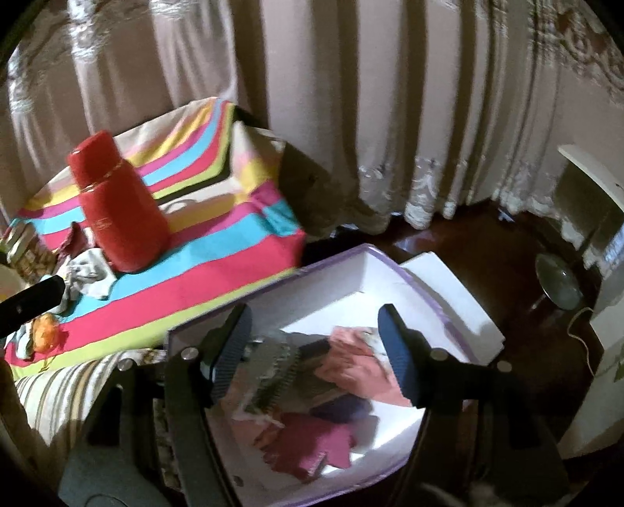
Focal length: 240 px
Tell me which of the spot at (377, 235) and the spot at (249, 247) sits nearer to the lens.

spot at (249, 247)

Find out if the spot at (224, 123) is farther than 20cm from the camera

yes

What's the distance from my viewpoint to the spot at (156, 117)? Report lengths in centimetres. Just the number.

53.3

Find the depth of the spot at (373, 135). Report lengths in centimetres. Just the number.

71.0

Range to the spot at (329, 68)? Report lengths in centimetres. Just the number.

51.8

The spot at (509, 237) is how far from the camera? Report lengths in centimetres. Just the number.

114.8

